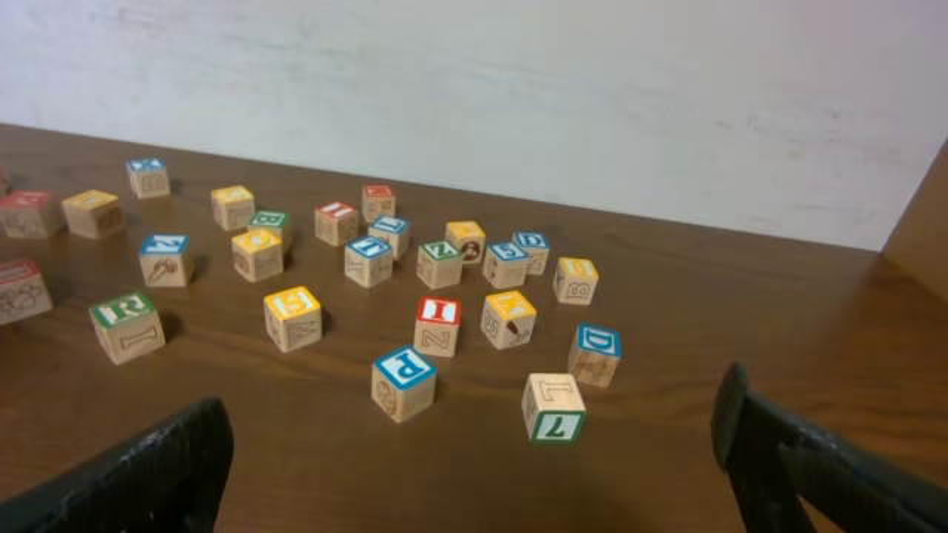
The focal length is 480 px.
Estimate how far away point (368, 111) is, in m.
0.575
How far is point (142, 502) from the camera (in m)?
0.066
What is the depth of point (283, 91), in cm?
56.5
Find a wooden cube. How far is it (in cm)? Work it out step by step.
Location: (554, 407)
Opposite edges: (553, 373), (553, 443)
Size in the image = 443 − 373 = 70 px
Real size ≈ 4.2 cm
Distance from the camera = focal length × real size ÷ size in the image = 480 × 4.2 ÷ 70 = 28.8 cm
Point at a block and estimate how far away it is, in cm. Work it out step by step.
Location: (403, 370)
Opposite edges: (378, 358), (427, 406)
Size in the image = √((427 − 378)² + (406 − 358)²) = 69 px
Real size ≈ 4.3 cm
Distance from the camera = focal length × real size ÷ size in the image = 480 × 4.3 ÷ 69 = 29.9 cm
